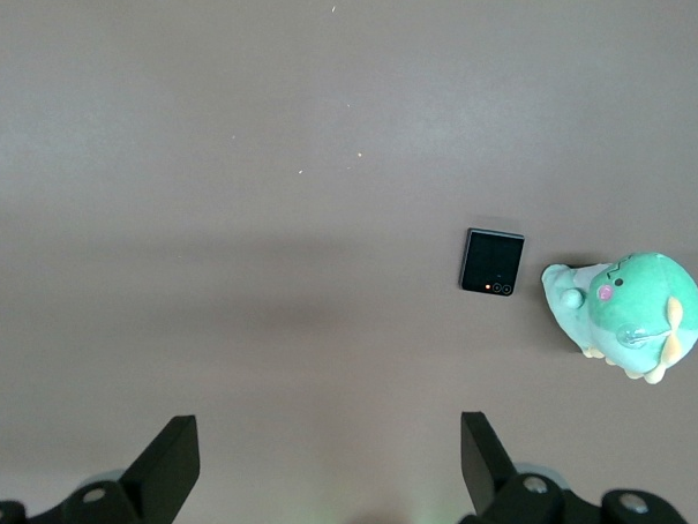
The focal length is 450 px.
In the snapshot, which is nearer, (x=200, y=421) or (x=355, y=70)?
(x=355, y=70)

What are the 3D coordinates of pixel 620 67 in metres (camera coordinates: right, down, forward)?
(0.336, -0.241, 0.539)

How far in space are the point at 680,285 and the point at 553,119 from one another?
25.2 cm

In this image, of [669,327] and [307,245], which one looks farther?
[307,245]

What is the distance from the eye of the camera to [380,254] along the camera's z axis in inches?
23.84

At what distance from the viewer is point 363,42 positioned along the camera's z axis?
554 mm

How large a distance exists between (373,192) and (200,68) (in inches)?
10.76

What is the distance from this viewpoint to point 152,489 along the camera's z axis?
11.9 cm

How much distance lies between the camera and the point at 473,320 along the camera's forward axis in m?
0.61

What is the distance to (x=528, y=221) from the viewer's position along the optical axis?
0.58 m

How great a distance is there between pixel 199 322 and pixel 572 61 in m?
0.60

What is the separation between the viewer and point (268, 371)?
2.130ft

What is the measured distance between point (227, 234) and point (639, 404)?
0.63 metres

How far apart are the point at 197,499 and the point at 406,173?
58.9 centimetres

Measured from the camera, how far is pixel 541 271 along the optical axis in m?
0.59

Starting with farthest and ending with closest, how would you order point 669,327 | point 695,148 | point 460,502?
1. point 460,502
2. point 695,148
3. point 669,327

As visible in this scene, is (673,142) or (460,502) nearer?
(673,142)

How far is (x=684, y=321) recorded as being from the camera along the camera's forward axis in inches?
16.39

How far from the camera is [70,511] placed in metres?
0.10

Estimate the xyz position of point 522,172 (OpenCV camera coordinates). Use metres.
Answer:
(0.225, -0.116, 0.572)

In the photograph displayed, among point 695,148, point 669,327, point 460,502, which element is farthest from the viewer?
point 460,502

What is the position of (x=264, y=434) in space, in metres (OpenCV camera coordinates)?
(-0.126, 0.258, 0.670)

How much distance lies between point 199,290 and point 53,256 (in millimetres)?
212
